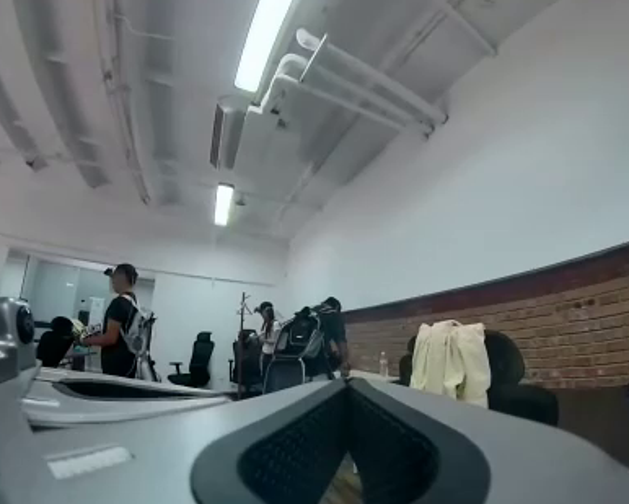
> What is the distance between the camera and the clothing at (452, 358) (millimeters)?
about 515 millimeters
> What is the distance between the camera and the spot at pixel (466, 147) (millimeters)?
about 1549 millimeters
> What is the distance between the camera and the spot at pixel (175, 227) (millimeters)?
about 4641 millimeters
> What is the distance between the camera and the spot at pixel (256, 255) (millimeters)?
about 5083 millimeters
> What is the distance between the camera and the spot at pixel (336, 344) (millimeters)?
about 1762 millimeters
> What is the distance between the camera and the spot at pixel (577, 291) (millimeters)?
about 843 millimeters
